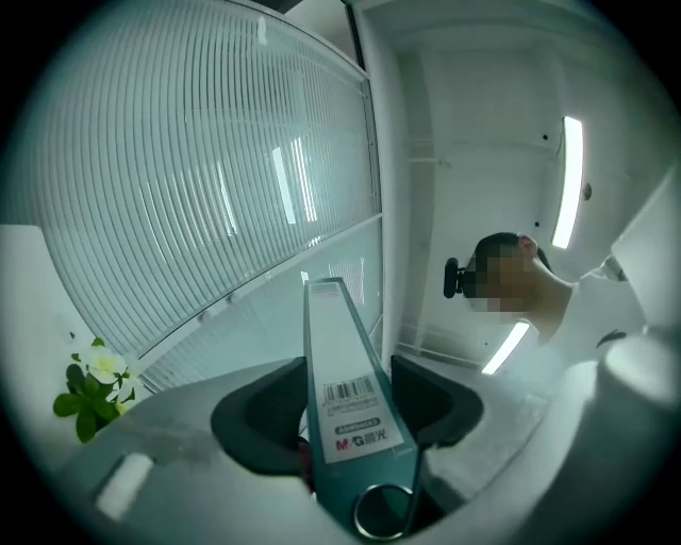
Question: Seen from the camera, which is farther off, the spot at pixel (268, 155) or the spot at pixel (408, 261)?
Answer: The spot at pixel (408, 261).

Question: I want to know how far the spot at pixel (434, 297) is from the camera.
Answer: About 2.18 m.

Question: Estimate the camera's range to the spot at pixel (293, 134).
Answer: About 0.47 m.

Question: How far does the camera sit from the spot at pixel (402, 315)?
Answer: About 2.58 m.

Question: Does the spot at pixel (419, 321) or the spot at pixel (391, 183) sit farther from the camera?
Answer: The spot at pixel (419, 321).

